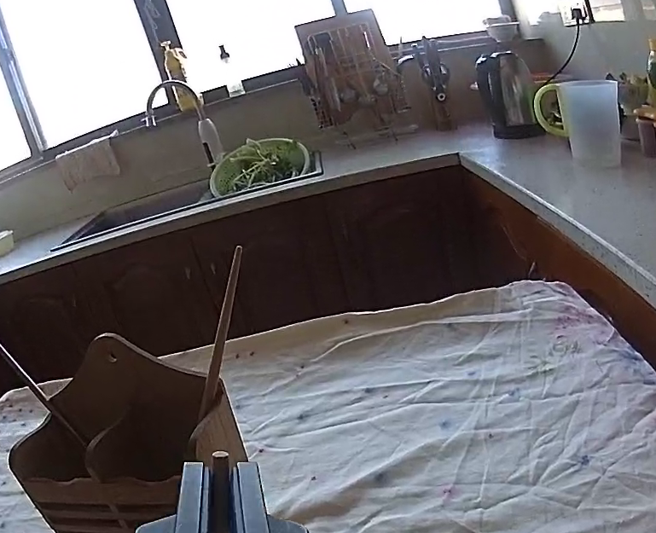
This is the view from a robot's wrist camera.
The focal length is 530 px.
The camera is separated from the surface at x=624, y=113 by 100.5 cm.
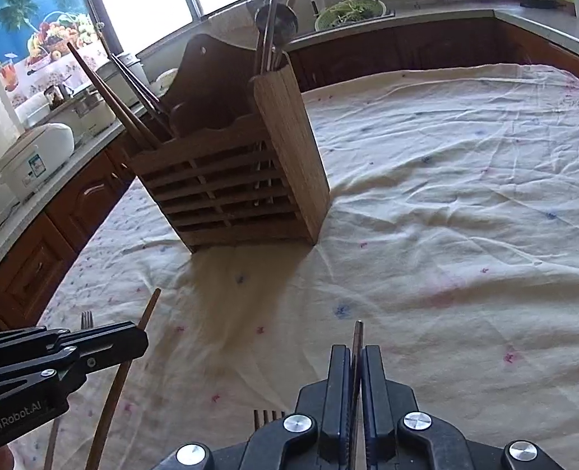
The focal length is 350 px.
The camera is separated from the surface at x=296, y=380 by 19.0 cm.
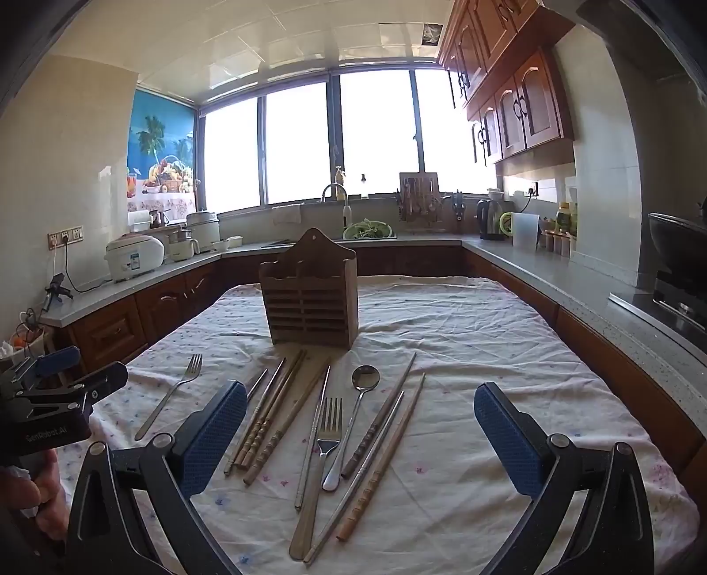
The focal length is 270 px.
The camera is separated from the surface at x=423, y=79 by 163.6 cm.
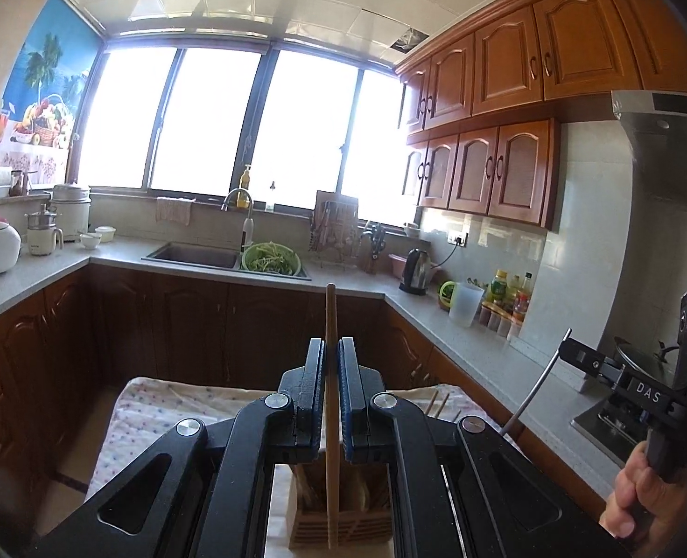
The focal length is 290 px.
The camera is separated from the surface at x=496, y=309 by 110.0 cm.
